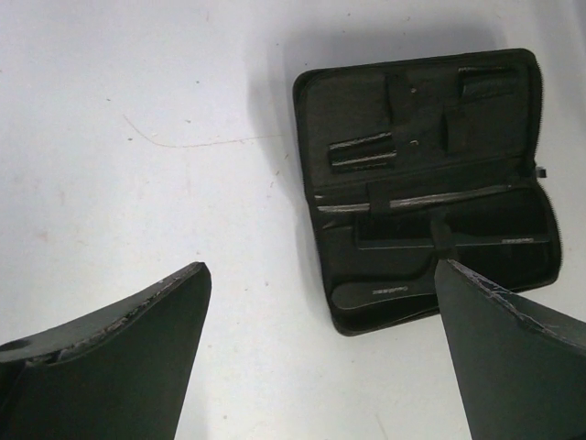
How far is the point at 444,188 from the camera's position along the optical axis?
330 mm

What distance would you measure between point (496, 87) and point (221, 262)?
0.272m

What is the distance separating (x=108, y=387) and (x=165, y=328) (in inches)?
1.10

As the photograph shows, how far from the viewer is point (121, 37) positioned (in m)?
0.325

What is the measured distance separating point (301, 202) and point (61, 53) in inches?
8.60

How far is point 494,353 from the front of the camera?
9.3cm

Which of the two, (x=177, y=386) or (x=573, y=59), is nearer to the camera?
(x=177, y=386)

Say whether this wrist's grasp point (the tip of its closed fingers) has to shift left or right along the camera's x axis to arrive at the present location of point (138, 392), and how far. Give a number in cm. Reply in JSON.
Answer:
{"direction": "left", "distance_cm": 4.7}

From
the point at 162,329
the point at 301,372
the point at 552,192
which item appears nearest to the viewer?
the point at 162,329

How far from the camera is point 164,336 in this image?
10.9cm

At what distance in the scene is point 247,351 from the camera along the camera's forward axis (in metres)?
0.310

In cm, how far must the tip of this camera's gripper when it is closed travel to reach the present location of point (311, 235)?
17.7

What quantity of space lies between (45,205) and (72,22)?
146 millimetres

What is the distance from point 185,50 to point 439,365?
0.338 m

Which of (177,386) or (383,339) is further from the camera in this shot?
(383,339)

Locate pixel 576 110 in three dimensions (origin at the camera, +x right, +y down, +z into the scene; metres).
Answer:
(0.282, -0.109, 0.367)

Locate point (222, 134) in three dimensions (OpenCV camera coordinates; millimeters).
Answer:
(-57, -69, 326)

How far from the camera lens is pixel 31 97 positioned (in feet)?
1.026

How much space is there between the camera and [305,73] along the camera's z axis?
0.979ft

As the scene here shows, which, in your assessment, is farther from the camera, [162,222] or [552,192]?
[552,192]

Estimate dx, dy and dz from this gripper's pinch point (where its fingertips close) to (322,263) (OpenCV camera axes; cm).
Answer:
(1.3, 1.6, 16.8)

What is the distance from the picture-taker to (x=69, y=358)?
71 mm

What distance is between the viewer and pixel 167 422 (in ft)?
0.366

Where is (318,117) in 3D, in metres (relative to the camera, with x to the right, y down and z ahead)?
(0.020, -0.079, 0.305)

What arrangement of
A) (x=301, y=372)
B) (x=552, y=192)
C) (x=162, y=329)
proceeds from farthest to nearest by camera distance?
(x=552, y=192) → (x=301, y=372) → (x=162, y=329)

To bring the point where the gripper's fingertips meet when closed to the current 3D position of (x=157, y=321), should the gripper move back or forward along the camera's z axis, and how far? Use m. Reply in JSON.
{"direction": "back", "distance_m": 0.044}

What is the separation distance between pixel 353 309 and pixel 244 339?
0.293 ft
